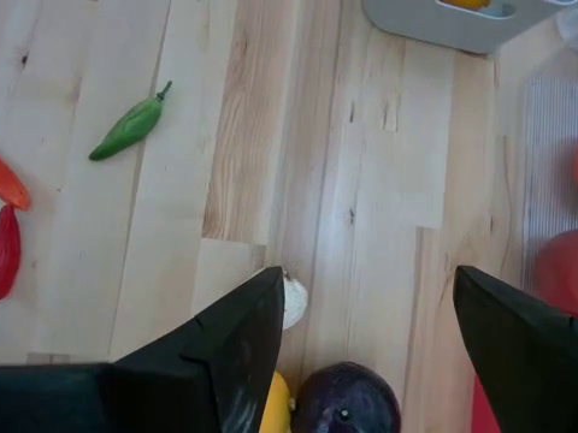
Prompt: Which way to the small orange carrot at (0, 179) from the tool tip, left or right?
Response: left

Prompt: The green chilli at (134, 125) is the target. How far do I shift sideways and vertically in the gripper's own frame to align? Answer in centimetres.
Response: left by 13.6 cm; up by 2.3 cm

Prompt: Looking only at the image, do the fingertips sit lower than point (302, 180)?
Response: yes

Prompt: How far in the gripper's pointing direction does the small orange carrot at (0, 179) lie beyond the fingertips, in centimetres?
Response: around 12.2 cm

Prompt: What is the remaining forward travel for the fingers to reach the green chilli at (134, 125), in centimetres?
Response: around 15.5 cm

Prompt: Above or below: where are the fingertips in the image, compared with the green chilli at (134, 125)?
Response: below

